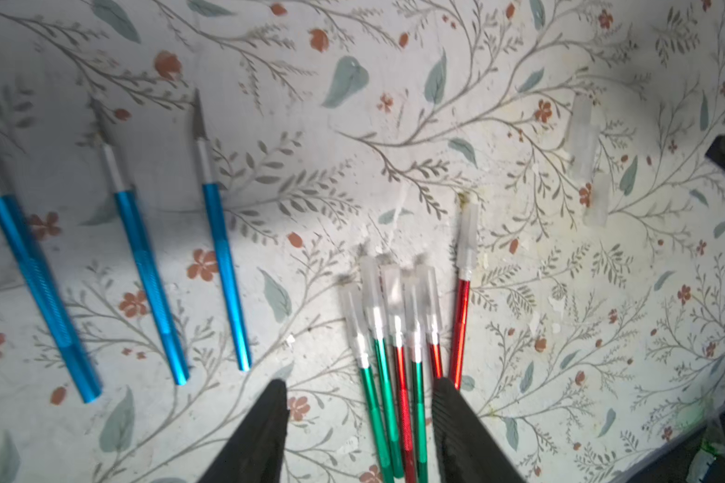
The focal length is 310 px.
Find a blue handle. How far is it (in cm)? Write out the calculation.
Position in the image: (8, 215)
Endpoints: (0, 197), (96, 397)
Span in pixels = sqrt((96 - 0)^2 + (397 - 197)^2) = 222 px
Real span: about 9.2 cm
Distance = focal length * real span / span in pixels = 310 * 9.2 / 222 = 12.8 cm
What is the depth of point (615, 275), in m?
0.27
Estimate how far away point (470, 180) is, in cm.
21.1
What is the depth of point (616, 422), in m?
0.28
